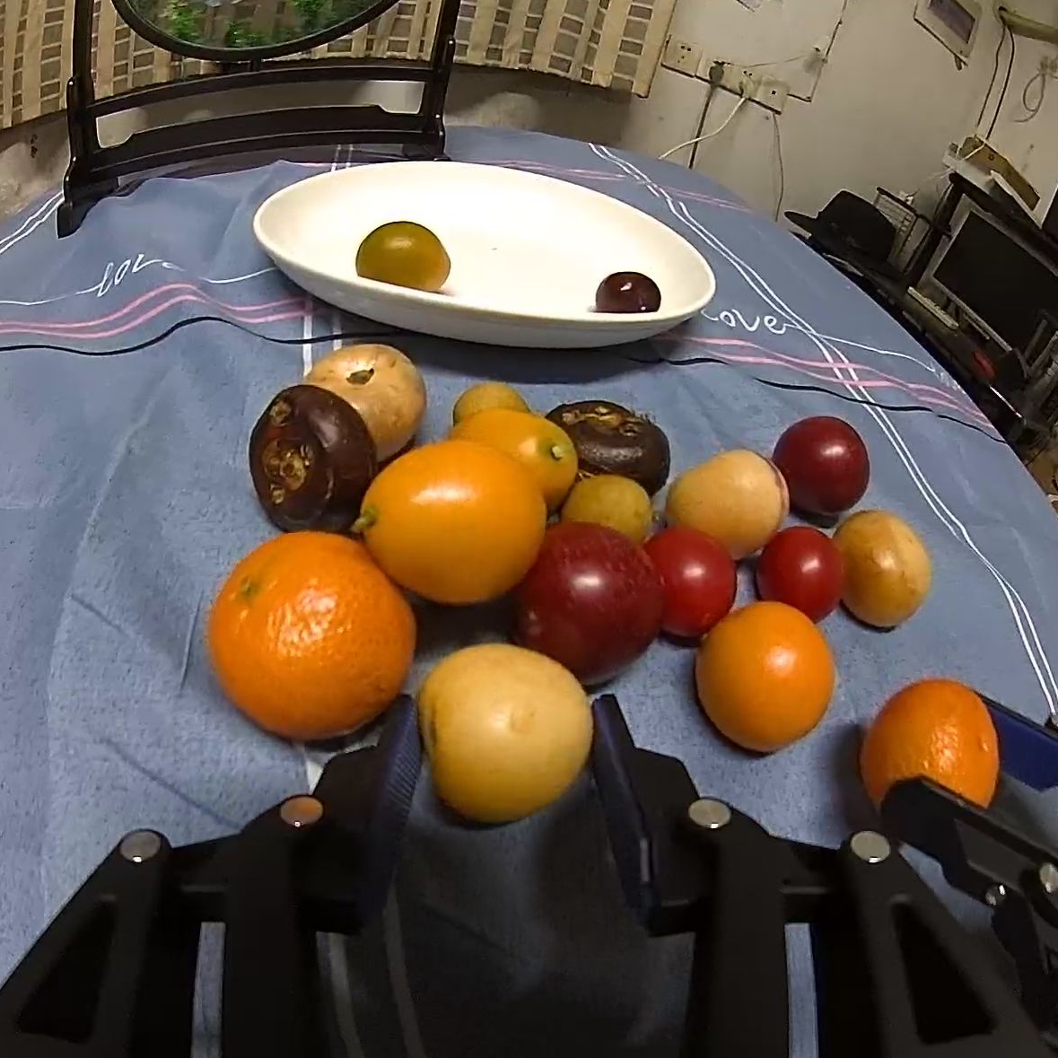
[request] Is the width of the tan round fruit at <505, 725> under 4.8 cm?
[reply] yep
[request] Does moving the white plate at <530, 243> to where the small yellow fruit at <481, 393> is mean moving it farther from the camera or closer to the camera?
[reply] closer
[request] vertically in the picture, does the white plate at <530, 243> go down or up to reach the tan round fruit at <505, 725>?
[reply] down
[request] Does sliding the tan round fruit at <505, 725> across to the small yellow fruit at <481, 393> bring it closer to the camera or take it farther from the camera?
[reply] farther
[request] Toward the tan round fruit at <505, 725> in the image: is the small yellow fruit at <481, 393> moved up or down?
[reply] down
